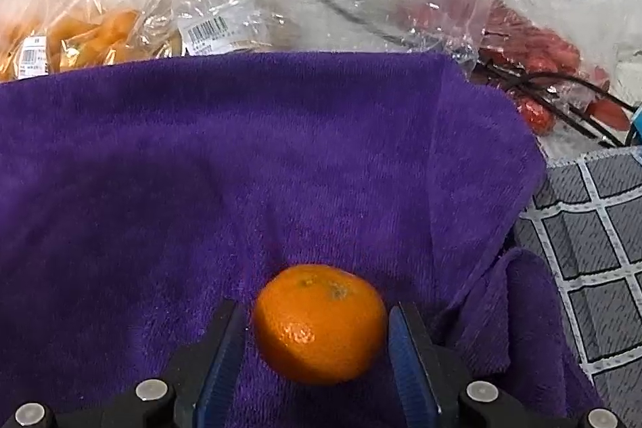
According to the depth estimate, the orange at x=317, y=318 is ten centimetres from the camera.
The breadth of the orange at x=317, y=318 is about four centimetres.
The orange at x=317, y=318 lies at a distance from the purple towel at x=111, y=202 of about fourteen centimetres.
